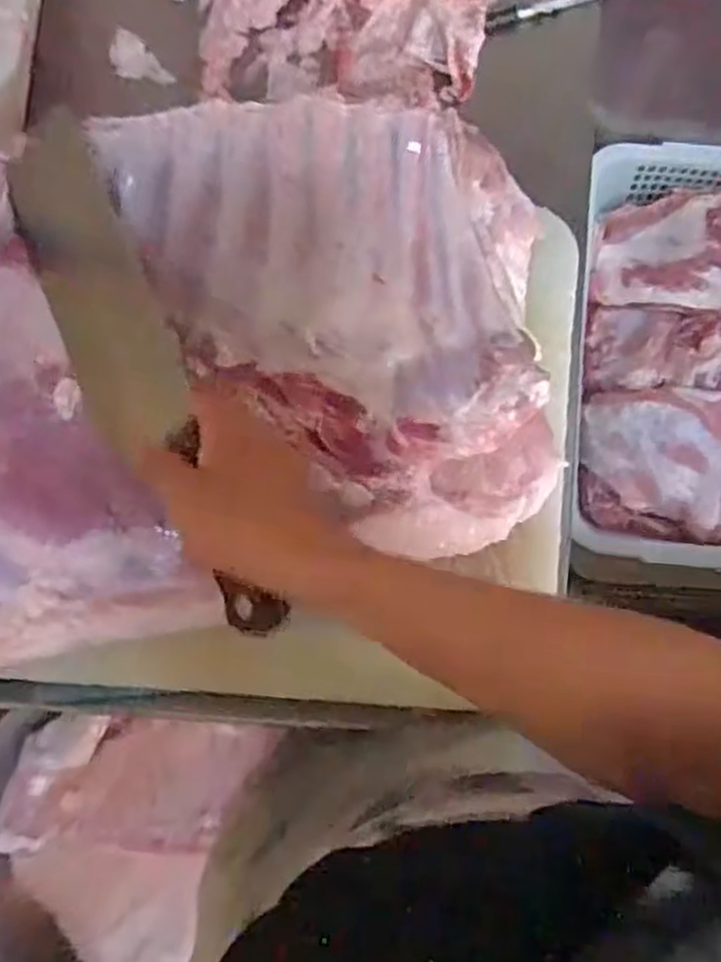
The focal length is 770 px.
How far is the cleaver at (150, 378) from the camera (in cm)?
44.2
